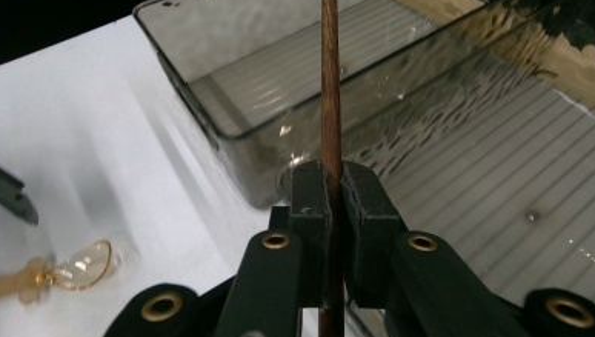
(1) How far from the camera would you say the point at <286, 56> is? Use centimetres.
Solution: about 30.6 centimetres
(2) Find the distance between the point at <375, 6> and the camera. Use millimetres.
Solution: about 338 millimetres
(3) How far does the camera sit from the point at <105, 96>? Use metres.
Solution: about 0.298 metres
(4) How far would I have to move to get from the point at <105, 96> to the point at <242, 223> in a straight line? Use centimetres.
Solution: about 18.9 centimetres
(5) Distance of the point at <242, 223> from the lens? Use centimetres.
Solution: about 21.8 centimetres
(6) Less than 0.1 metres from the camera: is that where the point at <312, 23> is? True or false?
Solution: false
